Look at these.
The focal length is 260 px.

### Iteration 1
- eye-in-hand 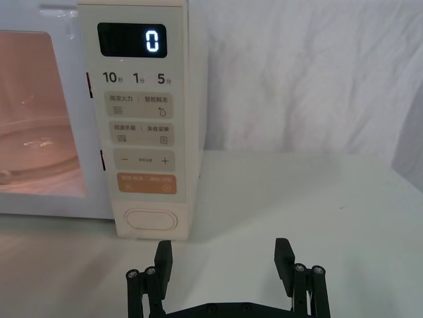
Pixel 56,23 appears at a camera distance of 0.197 m.
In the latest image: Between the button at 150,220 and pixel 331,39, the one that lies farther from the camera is pixel 331,39.

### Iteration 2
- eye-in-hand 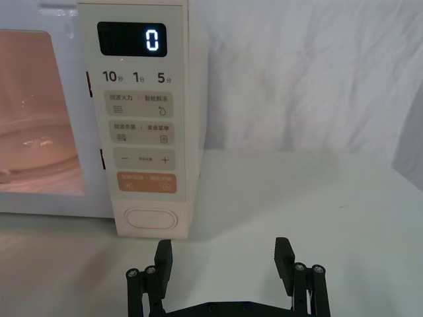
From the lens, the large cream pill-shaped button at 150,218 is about 0.281 m away.
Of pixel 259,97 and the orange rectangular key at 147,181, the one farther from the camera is pixel 259,97.

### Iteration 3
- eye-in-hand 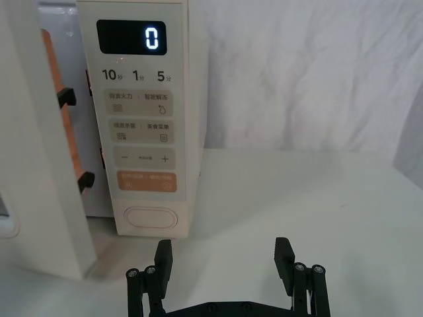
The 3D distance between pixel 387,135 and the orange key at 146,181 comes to 0.601 m.
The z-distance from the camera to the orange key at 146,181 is 0.259 m.
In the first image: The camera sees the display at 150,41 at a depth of 0.200 m.
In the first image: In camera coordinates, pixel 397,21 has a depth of 0.508 m.
